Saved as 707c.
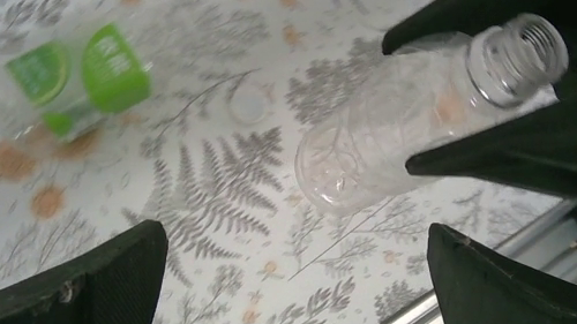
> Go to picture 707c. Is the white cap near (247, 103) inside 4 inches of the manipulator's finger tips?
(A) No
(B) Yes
A
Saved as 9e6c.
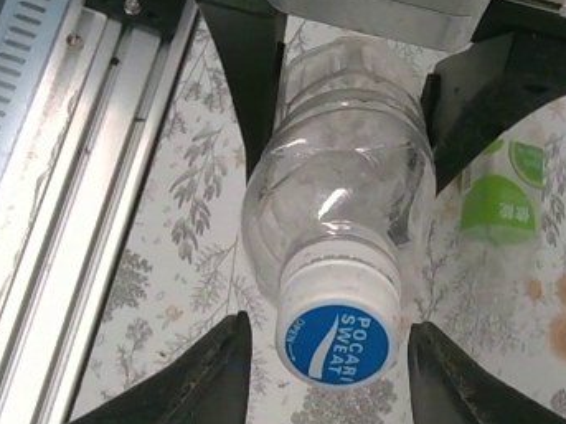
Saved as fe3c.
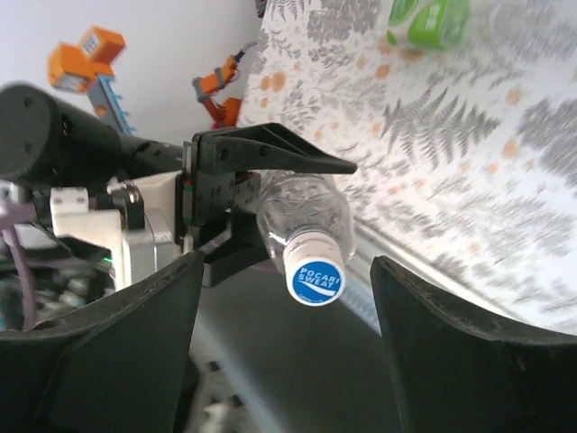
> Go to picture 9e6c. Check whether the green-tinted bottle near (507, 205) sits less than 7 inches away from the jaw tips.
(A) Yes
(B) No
B
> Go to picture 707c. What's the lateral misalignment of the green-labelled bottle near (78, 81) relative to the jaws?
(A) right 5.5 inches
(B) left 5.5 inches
B
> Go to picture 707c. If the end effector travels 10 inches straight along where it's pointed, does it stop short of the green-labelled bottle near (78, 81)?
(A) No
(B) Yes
A
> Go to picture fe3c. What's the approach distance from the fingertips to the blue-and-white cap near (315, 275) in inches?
0.4 inches
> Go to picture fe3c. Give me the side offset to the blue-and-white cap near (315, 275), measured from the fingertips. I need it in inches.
right 0.6 inches
